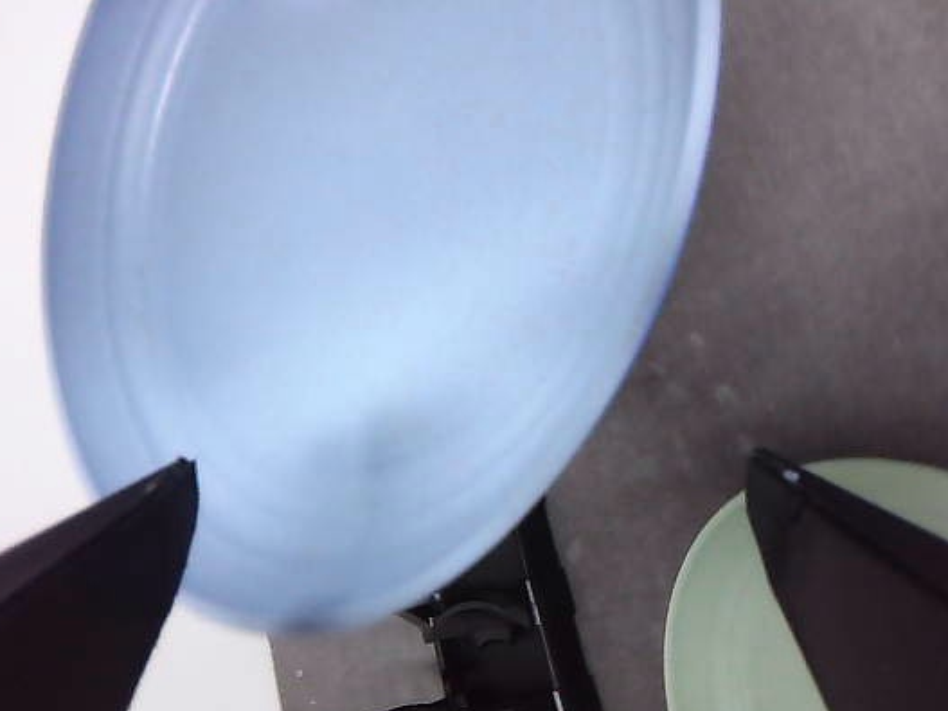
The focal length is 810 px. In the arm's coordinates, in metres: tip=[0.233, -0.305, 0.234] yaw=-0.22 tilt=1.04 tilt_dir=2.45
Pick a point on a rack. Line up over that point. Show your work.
Rack: pixel (488, 675)
Going straight down, the gripper lands at: (544, 474)
Gap right in the picture ≈ -0.280 m
Gap up in the picture ≈ -0.160 m
Picture right, in the arm's axes = (cos(yaw), sin(yaw)) = (cos(-0.22), sin(-0.22)) = (0.976, -0.218)
Picture up, in the arm's axes = (-sin(yaw), cos(yaw)) = (0.218, 0.976)
Move = gap right × picture right + gap up × picture up = -0.280 × (0.976, -0.218) + (-0.160) × (0.218, 0.976) = (-0.308, -0.095) m
Target = tip + move = (0.233, -0.305) + (-0.308, -0.095) = (-0.075, -0.400) m
Distance to move = √((-0.308)² + (-0.095)²) = 0.322 m
Lined up before the move (within 0.02 m)? 0.322 ≥ 0.02, so no
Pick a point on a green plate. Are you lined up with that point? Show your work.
Green plate: pixel (722, 657)
Going straight down, the gripper lands at: (544, 474)
Gap right in the picture ≈ -0.127 m, after correcting for the viewing angle (in raw pixels, the point is right of the landing spot)
Gap up in the picture ≈ -0.107 m
Picture right, in the arm's axes = (cos(yaw), sin(yaw)) = (cos(-0.22), sin(-0.22)) = (0.976, -0.218)
Picture up, in the arm's axes = (-sin(yaw), cos(yaw)) = (0.218, 0.976)
Move = gap right × picture right + gap up × picture up = -0.127 × (0.976, -0.218) + (-0.107) × (0.218, 0.976) = (-0.147, -0.077) m
Target = tip + move = (0.233, -0.305) + (-0.147, -0.077) = (0.086, -0.382) m
Distance to move = √((-0.147)² + (-0.077)²) = 0.166 m
Lined up (within 0.02 m)? 0.166 ≥ 0.02, so no
